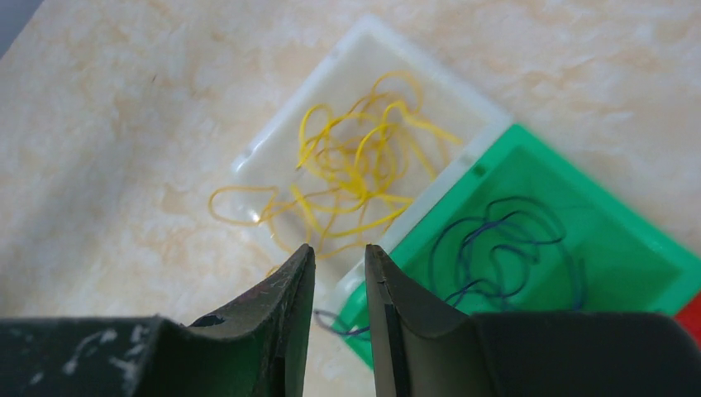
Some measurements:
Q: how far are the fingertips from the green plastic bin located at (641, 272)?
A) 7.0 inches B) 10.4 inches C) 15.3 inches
A
